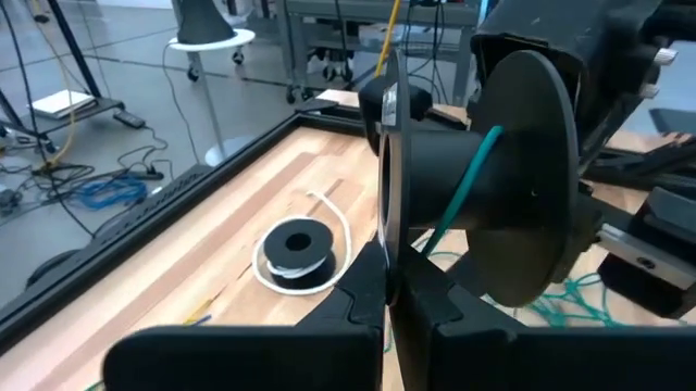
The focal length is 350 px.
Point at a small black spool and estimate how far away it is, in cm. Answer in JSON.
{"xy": [298, 243], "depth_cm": 35.3}
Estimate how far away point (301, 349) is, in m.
0.034
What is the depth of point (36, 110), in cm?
215.4
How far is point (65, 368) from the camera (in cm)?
28.0
